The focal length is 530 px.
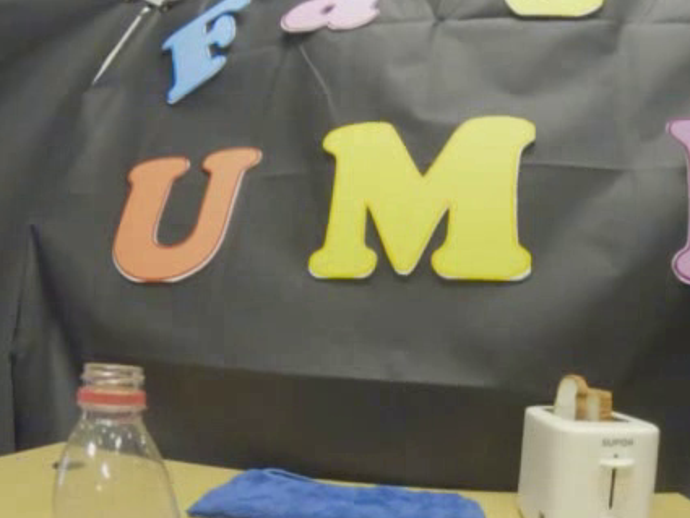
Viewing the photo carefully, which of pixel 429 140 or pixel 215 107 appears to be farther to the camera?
pixel 215 107

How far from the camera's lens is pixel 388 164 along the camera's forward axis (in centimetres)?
88.2

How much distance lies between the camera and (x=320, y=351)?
2.678 feet

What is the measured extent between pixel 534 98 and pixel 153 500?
883mm

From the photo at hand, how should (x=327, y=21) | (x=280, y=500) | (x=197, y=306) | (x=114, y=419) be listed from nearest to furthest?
(x=114, y=419), (x=280, y=500), (x=197, y=306), (x=327, y=21)

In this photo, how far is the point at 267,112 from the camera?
3.441ft

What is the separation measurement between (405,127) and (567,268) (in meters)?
0.408

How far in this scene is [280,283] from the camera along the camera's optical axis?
88.5 centimetres

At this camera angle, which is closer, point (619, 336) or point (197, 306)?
point (619, 336)

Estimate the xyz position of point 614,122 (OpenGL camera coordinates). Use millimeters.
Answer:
(425, 285, -768)

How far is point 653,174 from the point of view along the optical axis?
0.704 m

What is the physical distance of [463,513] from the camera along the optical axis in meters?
0.529

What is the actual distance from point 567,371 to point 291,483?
1.437 ft

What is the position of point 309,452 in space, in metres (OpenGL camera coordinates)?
(-0.069, -0.347, -0.789)

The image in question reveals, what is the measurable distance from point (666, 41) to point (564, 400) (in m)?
0.814

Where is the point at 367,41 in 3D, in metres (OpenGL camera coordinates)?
(0.014, 0.532, -1.030)

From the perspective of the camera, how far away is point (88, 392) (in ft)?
0.699

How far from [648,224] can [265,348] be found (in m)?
0.649

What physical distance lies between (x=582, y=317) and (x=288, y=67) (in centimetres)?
84.9

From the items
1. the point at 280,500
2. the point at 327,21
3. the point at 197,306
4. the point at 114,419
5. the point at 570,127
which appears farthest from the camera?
the point at 327,21

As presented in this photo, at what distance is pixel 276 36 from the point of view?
1143 millimetres

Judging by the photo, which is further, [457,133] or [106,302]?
[106,302]

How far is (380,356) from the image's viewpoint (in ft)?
2.549
